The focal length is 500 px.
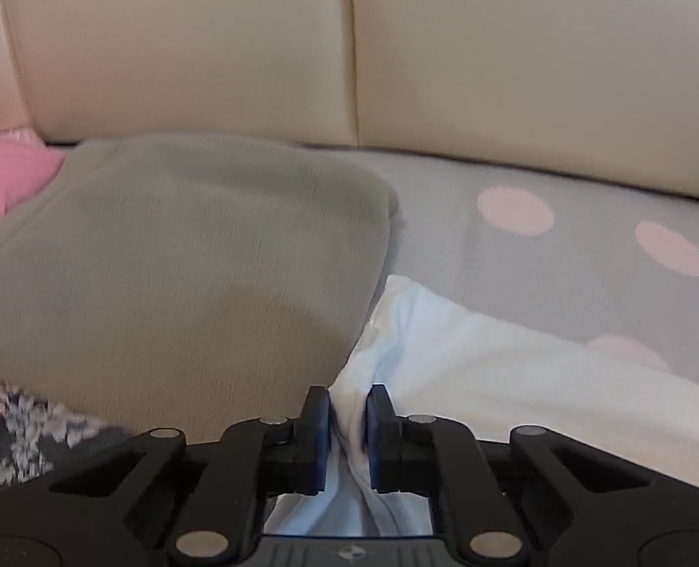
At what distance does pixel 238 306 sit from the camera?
24.7cm

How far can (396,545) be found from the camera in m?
0.062

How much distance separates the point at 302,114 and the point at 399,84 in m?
0.105

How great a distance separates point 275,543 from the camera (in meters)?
0.063

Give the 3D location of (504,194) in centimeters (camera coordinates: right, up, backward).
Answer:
(12.5, 7.2, -39.1)

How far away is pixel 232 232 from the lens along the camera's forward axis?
0.281 metres

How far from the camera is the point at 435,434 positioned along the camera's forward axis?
0.099 m

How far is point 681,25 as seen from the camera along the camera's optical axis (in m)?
0.338

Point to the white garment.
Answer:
(482, 355)

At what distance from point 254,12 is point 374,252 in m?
0.296

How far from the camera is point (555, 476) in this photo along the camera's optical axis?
0.253 ft

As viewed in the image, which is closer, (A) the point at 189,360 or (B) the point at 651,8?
(A) the point at 189,360

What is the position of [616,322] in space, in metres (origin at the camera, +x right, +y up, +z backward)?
(0.165, -0.024, -0.280)

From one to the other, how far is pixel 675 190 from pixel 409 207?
0.316m

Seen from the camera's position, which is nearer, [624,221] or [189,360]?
[189,360]

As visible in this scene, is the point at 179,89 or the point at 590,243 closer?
the point at 590,243

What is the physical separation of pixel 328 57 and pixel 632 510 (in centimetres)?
46.0

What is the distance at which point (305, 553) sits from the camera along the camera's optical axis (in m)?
0.061
